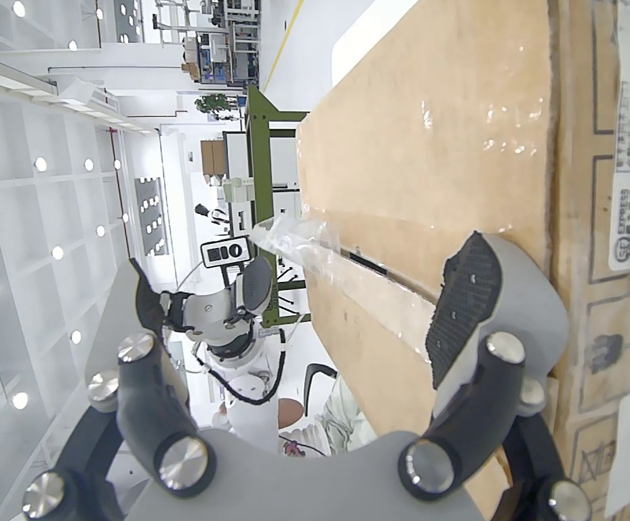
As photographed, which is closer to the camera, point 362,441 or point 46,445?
point 362,441

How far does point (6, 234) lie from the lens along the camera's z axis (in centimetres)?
402.7

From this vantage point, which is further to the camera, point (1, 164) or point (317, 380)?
point (1, 164)

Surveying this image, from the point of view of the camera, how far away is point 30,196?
4.394 meters

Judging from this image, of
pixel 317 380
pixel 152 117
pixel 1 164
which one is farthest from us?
pixel 152 117

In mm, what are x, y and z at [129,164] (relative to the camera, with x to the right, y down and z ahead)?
(-3625, -1871, 6160)

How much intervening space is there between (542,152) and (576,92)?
15 millimetres

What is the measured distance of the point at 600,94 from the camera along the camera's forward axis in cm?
7.1

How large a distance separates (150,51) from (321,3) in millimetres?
3936

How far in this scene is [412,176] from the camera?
0.425 ft

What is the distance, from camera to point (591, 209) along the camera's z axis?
76mm

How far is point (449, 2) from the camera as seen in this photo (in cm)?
9.2

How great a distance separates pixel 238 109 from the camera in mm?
5079

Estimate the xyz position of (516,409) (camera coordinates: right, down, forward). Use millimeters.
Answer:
(41, 30, 64)

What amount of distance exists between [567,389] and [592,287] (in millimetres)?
29

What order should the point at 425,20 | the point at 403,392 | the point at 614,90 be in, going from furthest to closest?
1. the point at 403,392
2. the point at 425,20
3. the point at 614,90

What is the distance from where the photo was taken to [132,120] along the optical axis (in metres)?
5.786

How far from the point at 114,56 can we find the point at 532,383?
21.132ft

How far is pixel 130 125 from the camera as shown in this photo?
5.849 metres

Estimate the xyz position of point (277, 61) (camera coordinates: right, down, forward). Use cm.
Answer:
(-44.9, -226.1, 351.4)

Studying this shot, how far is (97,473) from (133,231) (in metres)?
7.269

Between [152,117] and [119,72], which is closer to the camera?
[119,72]

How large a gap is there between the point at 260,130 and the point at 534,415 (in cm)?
89.0
